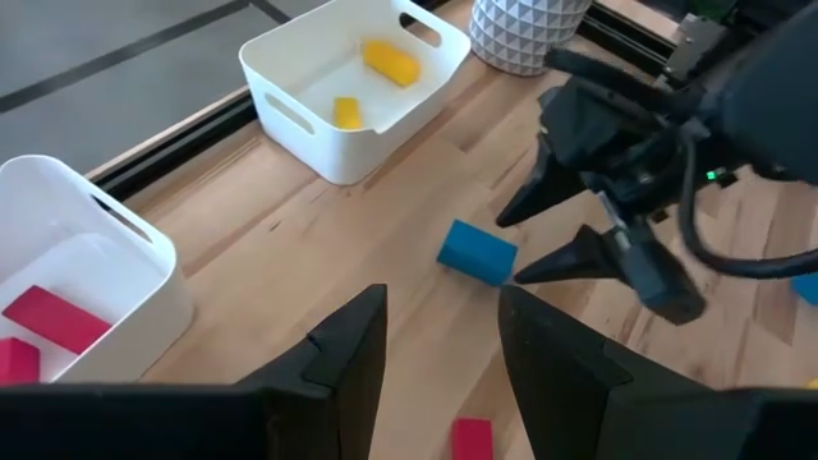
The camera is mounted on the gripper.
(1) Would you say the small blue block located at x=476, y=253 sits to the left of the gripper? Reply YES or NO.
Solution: NO.
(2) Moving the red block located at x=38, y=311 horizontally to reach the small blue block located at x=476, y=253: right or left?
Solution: right
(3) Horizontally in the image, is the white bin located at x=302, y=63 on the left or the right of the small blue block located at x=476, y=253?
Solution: left
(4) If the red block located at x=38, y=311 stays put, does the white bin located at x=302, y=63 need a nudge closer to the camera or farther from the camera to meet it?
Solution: closer
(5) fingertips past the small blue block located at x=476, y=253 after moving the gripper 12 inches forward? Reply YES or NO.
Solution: YES.
